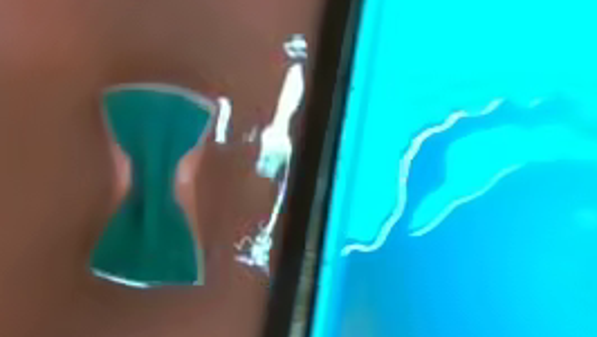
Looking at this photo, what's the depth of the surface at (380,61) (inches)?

around 14.6 inches

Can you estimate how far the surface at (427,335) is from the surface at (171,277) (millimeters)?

around 140 millimeters

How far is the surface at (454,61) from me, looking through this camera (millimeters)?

around 375 millimeters

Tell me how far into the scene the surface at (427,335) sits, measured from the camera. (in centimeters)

around 38.5 centimeters

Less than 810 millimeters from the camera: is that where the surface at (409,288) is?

yes

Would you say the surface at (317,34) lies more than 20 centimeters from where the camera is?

yes

